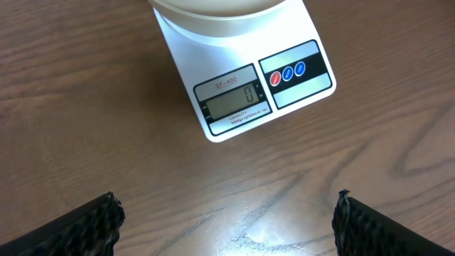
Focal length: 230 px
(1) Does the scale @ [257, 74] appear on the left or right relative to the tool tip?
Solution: Hmm, right.
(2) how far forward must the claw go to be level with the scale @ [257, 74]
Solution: Something like 167 mm.
